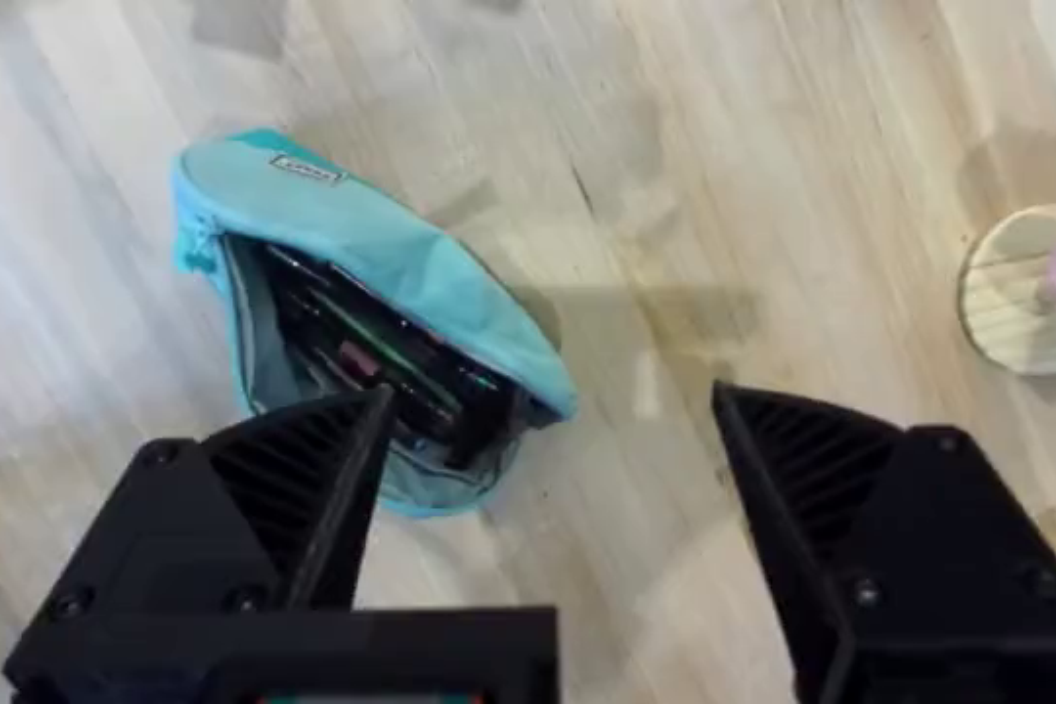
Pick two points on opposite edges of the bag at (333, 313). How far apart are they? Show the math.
Real size ~ 19.5 cm
Edges: (177, 207), (518, 439)
Apparent size = sqrt((518 - 177)**2 + (439 - 207)**2) = 412 px
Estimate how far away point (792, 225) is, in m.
0.415
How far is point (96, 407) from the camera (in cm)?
39.9
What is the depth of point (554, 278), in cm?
40.9
